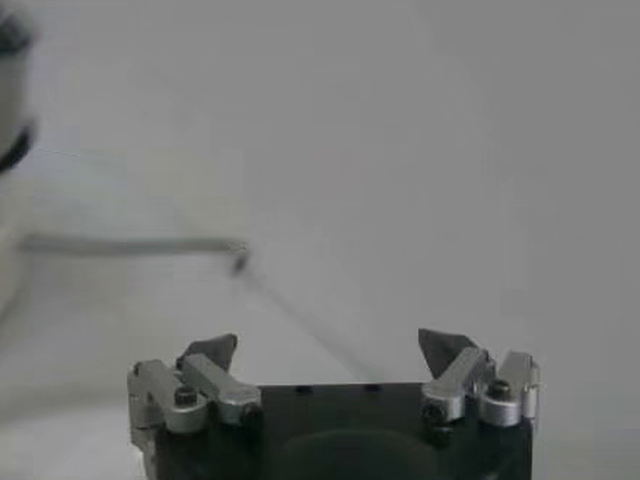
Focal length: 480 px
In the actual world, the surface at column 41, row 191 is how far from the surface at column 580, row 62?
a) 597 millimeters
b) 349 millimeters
a)

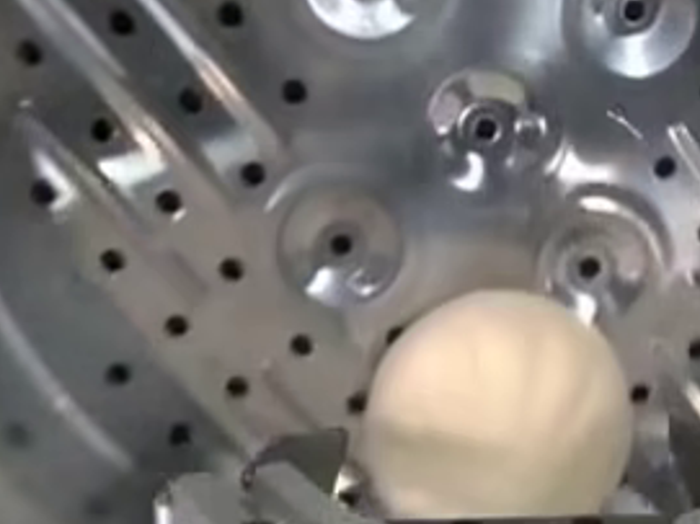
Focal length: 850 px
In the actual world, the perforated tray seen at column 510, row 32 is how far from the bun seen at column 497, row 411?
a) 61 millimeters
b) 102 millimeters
b)

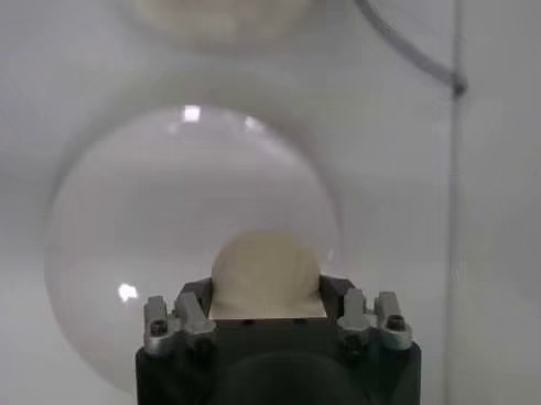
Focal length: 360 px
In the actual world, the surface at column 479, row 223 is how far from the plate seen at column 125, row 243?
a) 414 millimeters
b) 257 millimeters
a)

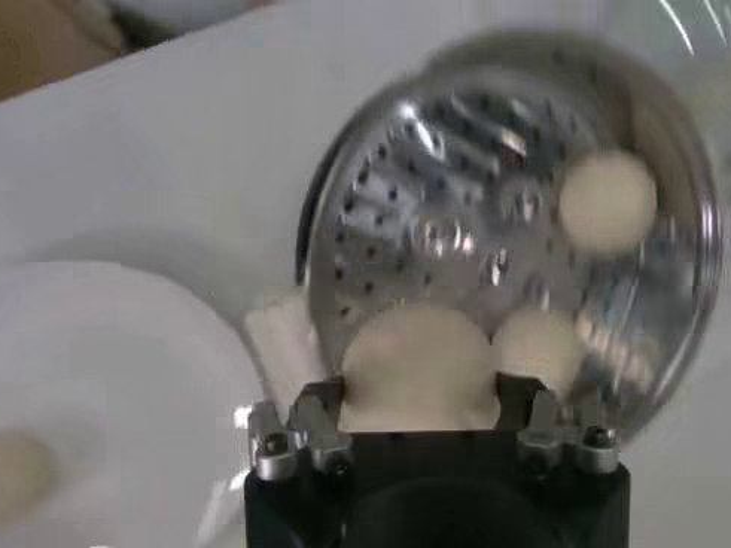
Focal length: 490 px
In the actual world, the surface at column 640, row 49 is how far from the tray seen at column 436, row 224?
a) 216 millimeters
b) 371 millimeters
b)

